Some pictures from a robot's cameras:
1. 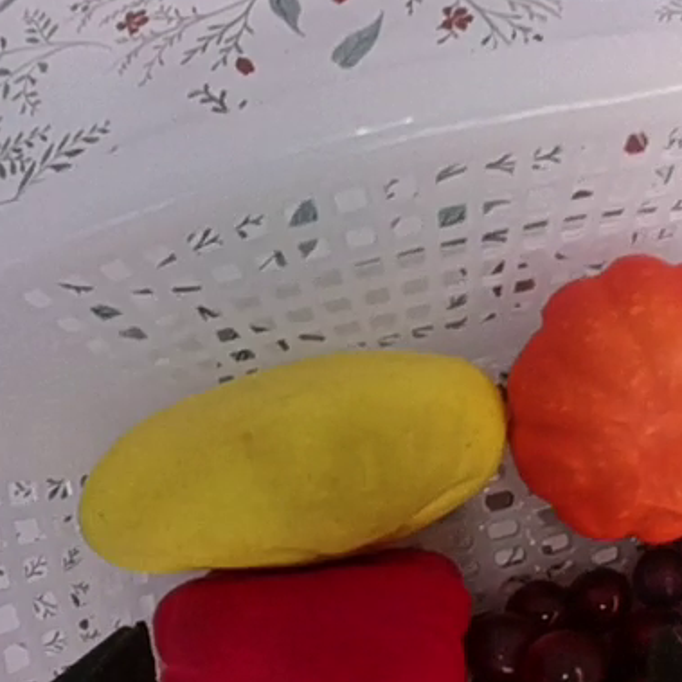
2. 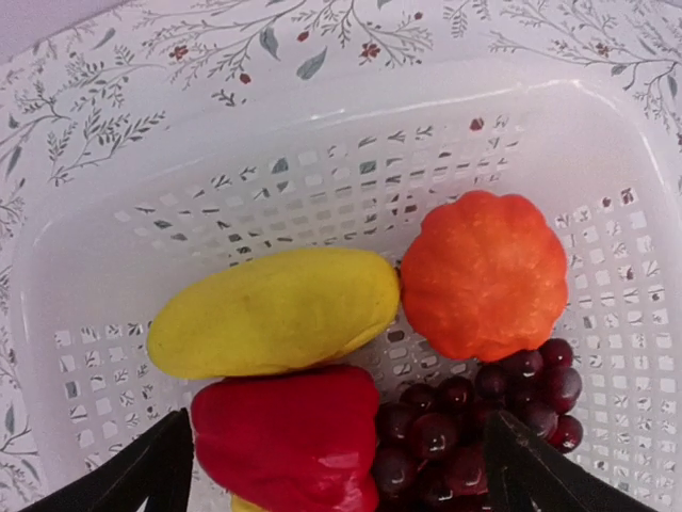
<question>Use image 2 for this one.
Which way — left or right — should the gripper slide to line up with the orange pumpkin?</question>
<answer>Right.</answer>
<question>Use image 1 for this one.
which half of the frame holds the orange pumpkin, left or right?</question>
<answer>Right.</answer>
